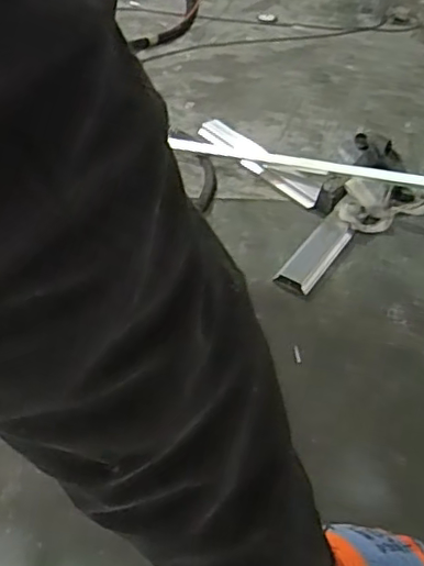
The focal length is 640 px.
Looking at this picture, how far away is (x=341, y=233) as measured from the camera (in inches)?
65.22

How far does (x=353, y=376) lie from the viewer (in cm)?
133.5

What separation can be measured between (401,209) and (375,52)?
3.136 ft

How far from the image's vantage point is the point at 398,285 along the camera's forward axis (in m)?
1.57

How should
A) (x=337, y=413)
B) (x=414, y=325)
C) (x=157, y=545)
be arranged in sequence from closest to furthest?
(x=157, y=545) < (x=337, y=413) < (x=414, y=325)

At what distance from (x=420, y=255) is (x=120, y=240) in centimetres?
159.8

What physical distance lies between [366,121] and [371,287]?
32.52 inches

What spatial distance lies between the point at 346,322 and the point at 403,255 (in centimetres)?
32.0

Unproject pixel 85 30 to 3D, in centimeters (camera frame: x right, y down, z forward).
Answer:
(-2.8, -5.5, 13.9)

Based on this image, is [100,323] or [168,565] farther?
[168,565]

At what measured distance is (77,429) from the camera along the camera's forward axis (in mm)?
187

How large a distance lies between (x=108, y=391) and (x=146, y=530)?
7.8 centimetres

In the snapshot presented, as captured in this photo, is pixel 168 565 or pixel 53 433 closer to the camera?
pixel 53 433

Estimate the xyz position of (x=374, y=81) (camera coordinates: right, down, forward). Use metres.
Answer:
(0.573, -0.712, 2.312)

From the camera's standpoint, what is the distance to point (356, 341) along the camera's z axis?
4.612 ft

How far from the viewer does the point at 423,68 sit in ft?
7.94

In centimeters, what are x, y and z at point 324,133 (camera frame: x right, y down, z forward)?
(35.8, -47.5, 206.6)

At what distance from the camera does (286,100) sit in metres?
2.23

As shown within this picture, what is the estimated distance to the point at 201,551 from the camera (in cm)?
23.4

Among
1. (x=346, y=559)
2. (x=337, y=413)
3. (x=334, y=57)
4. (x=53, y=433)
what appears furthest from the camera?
(x=334, y=57)

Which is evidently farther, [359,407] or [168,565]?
[359,407]

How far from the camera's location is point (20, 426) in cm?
18.9

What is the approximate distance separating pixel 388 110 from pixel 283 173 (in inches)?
25.43
